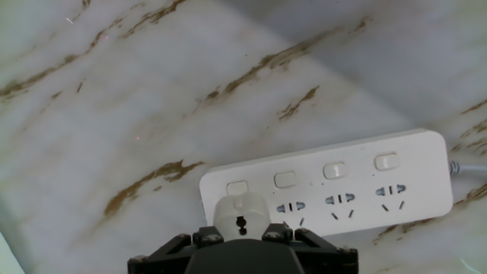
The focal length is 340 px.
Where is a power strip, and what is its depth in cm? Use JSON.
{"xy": [370, 183], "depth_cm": 28.1}
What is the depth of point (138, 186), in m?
0.334
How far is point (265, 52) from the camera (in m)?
0.311
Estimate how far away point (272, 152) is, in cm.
32.1
